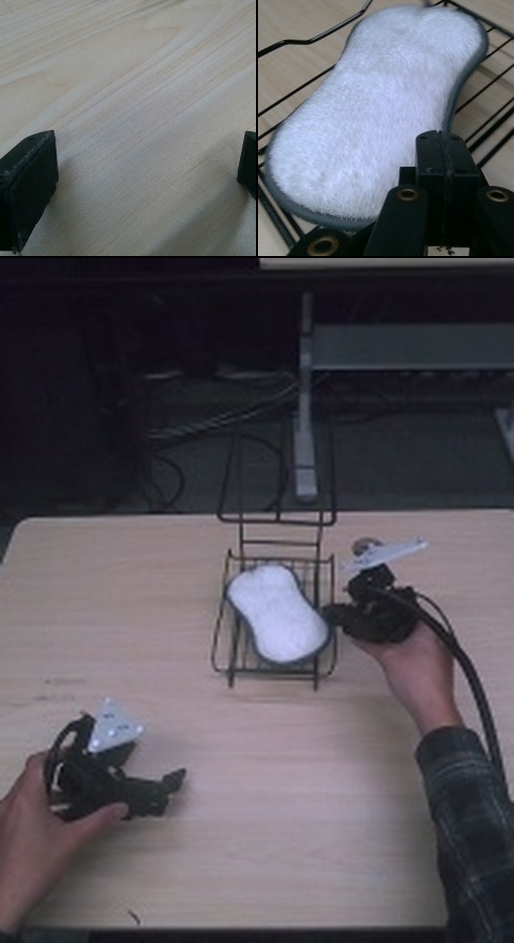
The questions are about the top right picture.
What's the distance to the white fluffy sponge seen at (379, 109) from the camera position in centimeters? Round it. Number only.

14

distance camera the spot at (433, 220)
Answer in centimeters. Round it. Number only.

8

More than 7cm between the camera and the spot at (395, 75)? (yes/no)

yes

distance from camera to the spot at (347, 185) in centimeters? Round it. Number only.

11

The spot at (293, 19): less than 43cm from camera? (yes/no)

yes

Work out which of the spot at (474, 242) and the spot at (346, 9) is closer to the camera.

spot at (474, 242)

Need depth of the spot at (329, 98) from the camera. Answer in centimeters. Round it. Number only.

15

